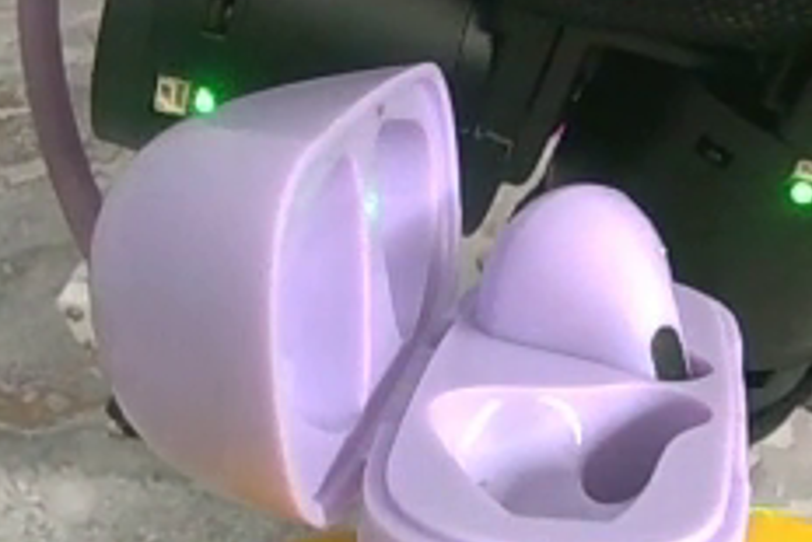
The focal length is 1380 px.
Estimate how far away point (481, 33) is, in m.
0.170
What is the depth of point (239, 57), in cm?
17.1
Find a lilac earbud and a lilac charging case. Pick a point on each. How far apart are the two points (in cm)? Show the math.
Lilac earbud: pixel (579, 284), depth ≈ 7.5 cm
Lilac charging case: pixel (523, 442), depth ≈ 7.1 cm
Gap across the image ≈ 0.8 cm
Depth gap = 7.5 - 7.1 = 0.4 cm
Total distance = √(gap across the image² + depth gap²) = √(0.8² + 0.4²) = 0.9 cm
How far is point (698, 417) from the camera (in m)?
0.073
